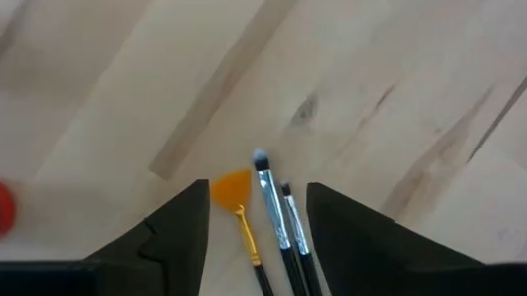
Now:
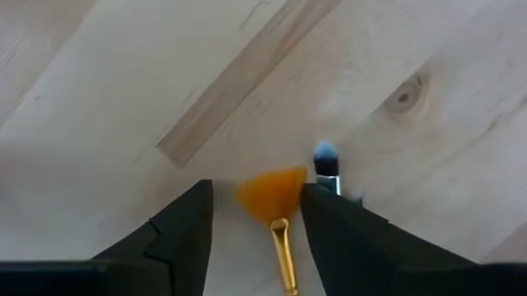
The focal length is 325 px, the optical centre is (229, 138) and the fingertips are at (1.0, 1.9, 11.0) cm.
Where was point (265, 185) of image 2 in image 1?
[225, 184]
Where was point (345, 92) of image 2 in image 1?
[268, 112]
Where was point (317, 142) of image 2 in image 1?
[254, 150]
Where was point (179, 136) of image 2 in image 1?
[163, 158]
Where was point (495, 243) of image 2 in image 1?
[383, 201]
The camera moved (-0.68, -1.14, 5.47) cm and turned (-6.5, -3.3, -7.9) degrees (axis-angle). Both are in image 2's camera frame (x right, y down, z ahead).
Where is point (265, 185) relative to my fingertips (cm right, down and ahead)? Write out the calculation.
Same point in image 1: (225, 184)
Lens distortion: small
Corrected for the turn = (225, 184) rotated by (6.5, 3.3, 7.9) degrees = (240, 147)
Disparity in y = 147 - 185 = -38 px
Pixels from centre = 147 - 138 = 9 px
Depth = (focal length × move down - pixels from centre × move ahead) / disparity = (325 × (-1.14) - 9 × 5.47) / (-38) = (-370.5 - 49.23) / (-38) = -419.73 / (-38) = 11.0 cm
Right of the camera = (x - centre x) × depth / focal length = (265 - 229) × 11.0 / 325 = 1.2 cm
Down from the camera = (y - centre y) × depth / focal length = (185 - 138) × 11.0 / 325 = 1.6 cm
From the fingertips = (right, down, depth) - fingertips = (1.2, 1.6, 11.0) - (1.0, 1.9, 11.0) = (0.2, -0.3, 0.0) cm
If I closed now, would that point be between the fingertips? yes
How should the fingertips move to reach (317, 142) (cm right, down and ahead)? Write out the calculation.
Same point in image 1: (254, 150)
Lens distortion: small
Corrected for the turn = (254, 150) rotated by (6.5, 3.3, 7.9) degrees = (274, 118)
Disparity in x = 274 - 317 = -43 px
Pixels from centre = 274 - 229 = 45 px
Depth = (focal length × move right - pixels from centre × move ahead) / disparity = (325 × (-0.68) - 45 × 5.47) / (-43) = (-221 - 246.15) / (-43) = -467.15 / (-43) = 10.9 cm
Right of the camera = (x - centre x) × depth / focal length = (317 - 229) × 10.9 / 325 = 3.0 cm
Down from the camera = (y - centre y) × depth / focal length = (142 - 138) × 10.9 / 325 = 0.1 cm
From the fingertips = (right, down, depth) - fingertips = (3.0, 0.1, 10.9) - (1.0, 1.9, 11.0) = (2.0, -1.8, -0.1) cm
If I closed now, would that point be between the fingertips? maybe
